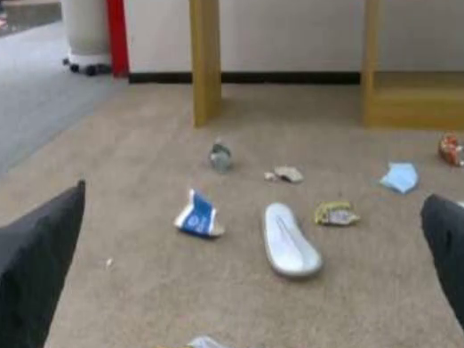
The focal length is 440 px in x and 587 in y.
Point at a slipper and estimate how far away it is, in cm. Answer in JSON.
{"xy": [293, 258], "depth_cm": 92.9}
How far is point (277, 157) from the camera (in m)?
1.449
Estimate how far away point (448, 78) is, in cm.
176.4
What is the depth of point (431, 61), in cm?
204.8
